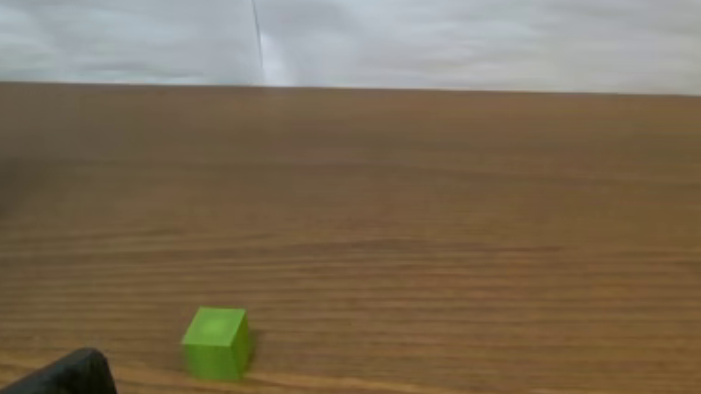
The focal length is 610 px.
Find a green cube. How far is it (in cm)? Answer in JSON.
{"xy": [219, 341], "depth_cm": 30.6}
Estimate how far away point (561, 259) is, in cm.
39.5
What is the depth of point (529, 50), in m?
0.599
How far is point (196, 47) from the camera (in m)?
0.636
